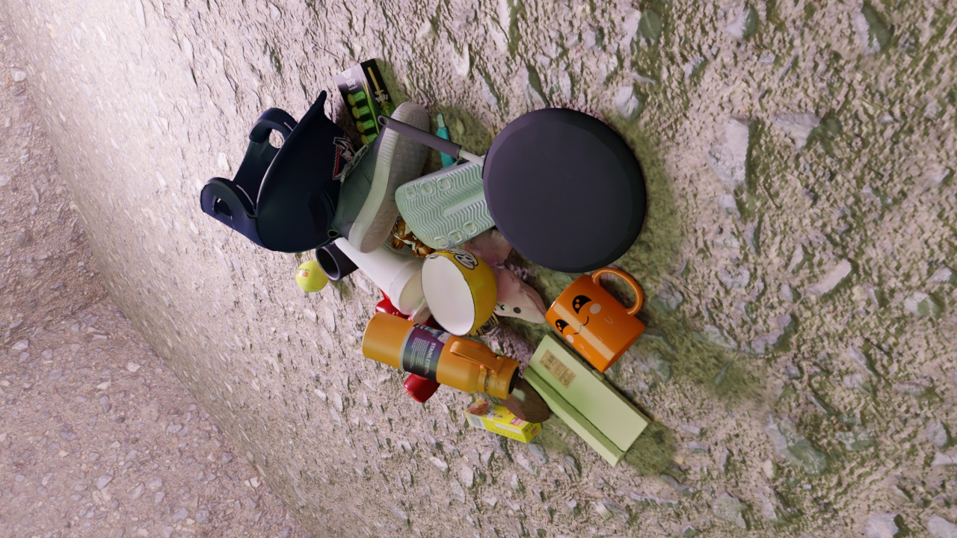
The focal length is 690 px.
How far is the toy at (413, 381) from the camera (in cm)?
118.4
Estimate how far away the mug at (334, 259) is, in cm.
124.4
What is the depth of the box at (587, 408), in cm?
97.9
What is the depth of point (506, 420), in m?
1.141
